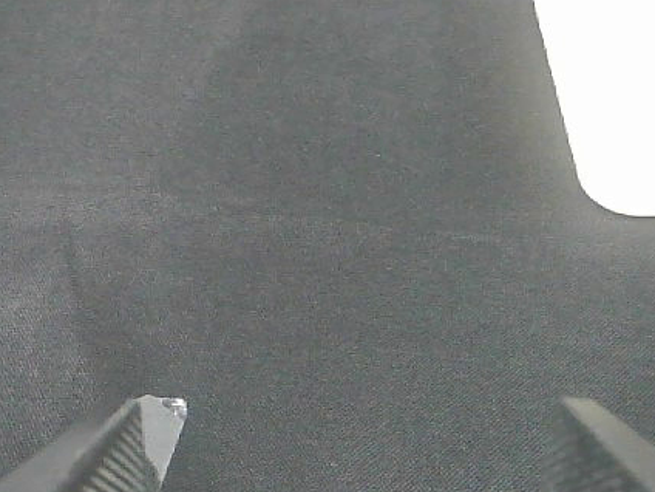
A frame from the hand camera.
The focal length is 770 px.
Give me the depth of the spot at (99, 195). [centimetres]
49.3 centimetres
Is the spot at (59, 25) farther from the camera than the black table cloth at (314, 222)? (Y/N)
Y
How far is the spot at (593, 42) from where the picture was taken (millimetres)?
434 millimetres
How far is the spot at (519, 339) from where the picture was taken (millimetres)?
409 millimetres
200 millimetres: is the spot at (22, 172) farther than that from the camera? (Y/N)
Y
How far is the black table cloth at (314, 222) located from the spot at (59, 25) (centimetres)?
29.4 centimetres
